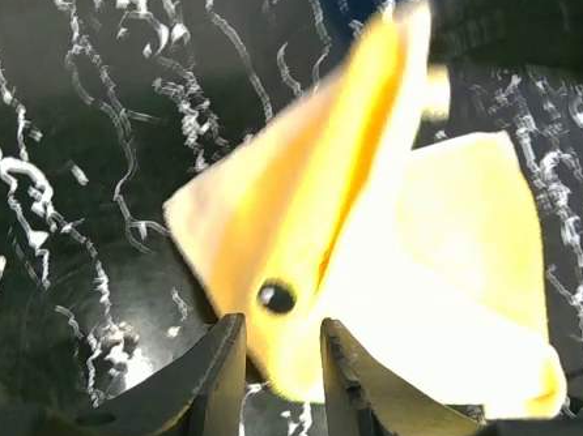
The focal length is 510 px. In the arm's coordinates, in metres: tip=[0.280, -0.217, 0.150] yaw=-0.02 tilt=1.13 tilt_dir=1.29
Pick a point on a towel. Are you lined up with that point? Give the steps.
Towel: pixel (327, 218)
Where the gripper would land if lowered straight down: (160, 350)
Offset right in the image ≈ 0.044 m
Offset up in the image ≈ 0.054 m
Image right, in the arm's axes = (cos(yaw), sin(yaw)) = (cos(-0.02), sin(-0.02)) = (1.000, -0.020)
Image up, in the arm's axes = (-sin(yaw), cos(yaw)) = (0.020, 1.000)
Move = offset right * image right + offset up * image up = 0.044 * (1.000, -0.020) + 0.054 * (0.020, 1.000) = (0.045, 0.053) m
Target = tip + move = (0.280, -0.217) + (0.045, 0.053) = (0.325, -0.164) m
Length of the move = sqrt(0.045^2 + 0.053^2) = 0.070 m
Lined up (within 0.02 m)? 0.070 >= 0.02, so no
